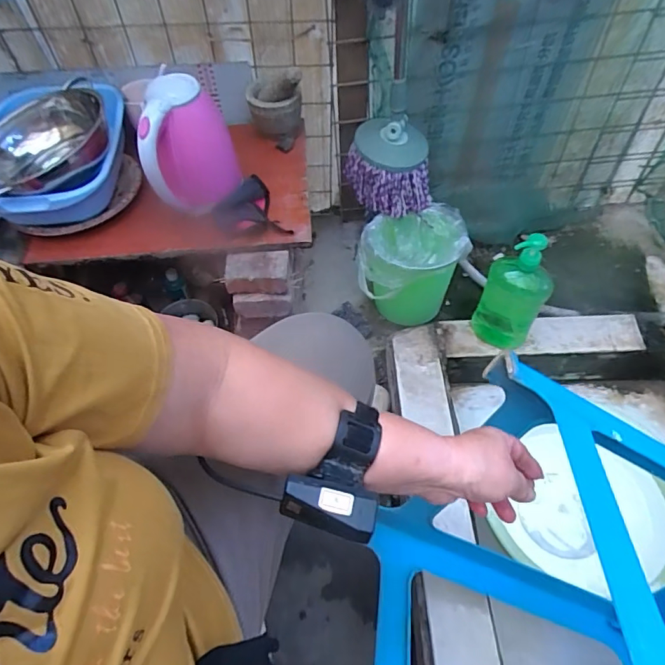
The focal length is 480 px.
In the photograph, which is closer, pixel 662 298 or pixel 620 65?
pixel 620 65

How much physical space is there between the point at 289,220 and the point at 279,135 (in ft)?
0.84

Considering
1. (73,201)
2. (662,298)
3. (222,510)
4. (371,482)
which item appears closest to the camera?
(371,482)

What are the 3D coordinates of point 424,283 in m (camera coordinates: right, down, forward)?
(0.195, -0.103, 1.011)

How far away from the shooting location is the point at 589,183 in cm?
127.1

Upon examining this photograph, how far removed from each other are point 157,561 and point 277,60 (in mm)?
1026

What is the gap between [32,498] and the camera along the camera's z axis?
197 mm

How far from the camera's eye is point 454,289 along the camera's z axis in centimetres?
124.2

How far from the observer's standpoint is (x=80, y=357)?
24.9cm

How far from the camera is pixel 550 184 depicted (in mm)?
1272

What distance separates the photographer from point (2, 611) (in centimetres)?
18.3

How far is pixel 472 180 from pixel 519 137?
14.6 centimetres

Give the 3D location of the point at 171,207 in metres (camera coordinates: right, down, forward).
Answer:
(-0.279, -0.216, 0.823)

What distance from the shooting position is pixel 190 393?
331mm

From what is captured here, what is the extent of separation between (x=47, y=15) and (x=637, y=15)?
114.3 cm

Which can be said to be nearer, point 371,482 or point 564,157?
point 371,482

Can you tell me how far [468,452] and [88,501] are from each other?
0.28 metres

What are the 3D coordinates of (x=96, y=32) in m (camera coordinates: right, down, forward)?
(-0.467, -0.592, 0.940)

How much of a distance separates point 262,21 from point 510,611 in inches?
45.45

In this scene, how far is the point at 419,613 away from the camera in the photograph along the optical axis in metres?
0.71

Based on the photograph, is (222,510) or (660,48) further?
(660,48)

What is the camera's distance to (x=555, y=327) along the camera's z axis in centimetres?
101.6

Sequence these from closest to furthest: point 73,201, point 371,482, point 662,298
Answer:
point 371,482, point 73,201, point 662,298
